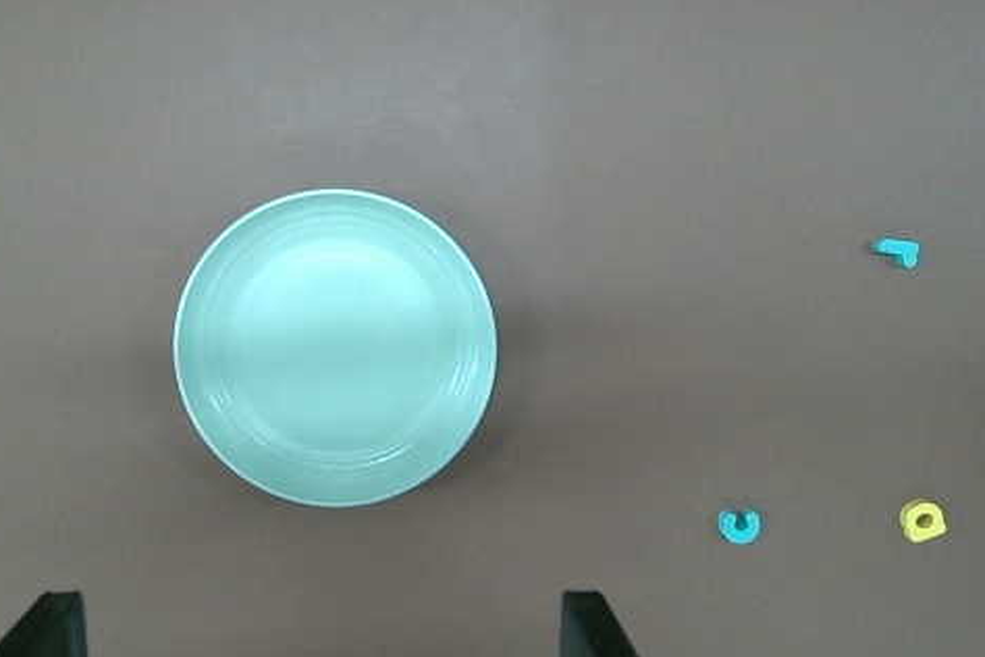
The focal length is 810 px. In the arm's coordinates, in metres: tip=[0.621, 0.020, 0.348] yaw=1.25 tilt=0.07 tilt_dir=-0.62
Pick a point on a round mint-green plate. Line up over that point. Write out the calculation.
Round mint-green plate: pixel (335, 346)
Going straight down, the gripper lands at: (371, 317)
Gap right in the picture ~ -0.024 m
Gap up in the picture ~ -0.017 m
Picture right, in the arm's axes = (cos(yaw), sin(yaw)) = (cos(1.25), sin(1.25)) = (0.315, 0.949)
Picture up, in the arm's axes = (-sin(yaw), cos(yaw)) = (-0.949, 0.315)
Move = gap right * picture right + gap up * picture up = -0.024 * (0.315, 0.949) + (-0.017) * (-0.949, 0.315) = (0.009, -0.028) m
New position = tip + move = (0.621, 0.020) + (0.009, -0.028) = (0.630, -0.008) m
Distance to move = sqrt(0.009**2 + (-0.028)**2) = 0.029 m
Already lined up (within 0.02 m)? 0.029 >= 0.02, so no
